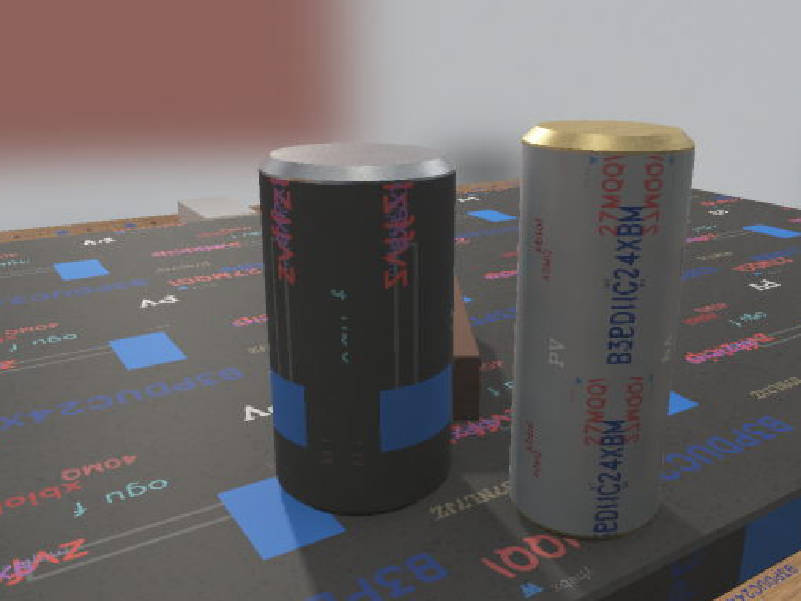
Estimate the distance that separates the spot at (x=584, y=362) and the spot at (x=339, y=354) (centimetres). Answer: about 7.7 cm
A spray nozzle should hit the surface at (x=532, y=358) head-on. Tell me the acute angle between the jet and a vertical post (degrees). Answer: about 90 degrees
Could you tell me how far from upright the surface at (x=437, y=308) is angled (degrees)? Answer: about 0 degrees
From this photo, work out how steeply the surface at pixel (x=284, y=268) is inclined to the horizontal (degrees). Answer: about 90 degrees
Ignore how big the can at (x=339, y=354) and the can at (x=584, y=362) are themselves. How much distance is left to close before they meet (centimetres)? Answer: about 2.3 cm
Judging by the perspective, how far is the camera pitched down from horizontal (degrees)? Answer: about 18 degrees
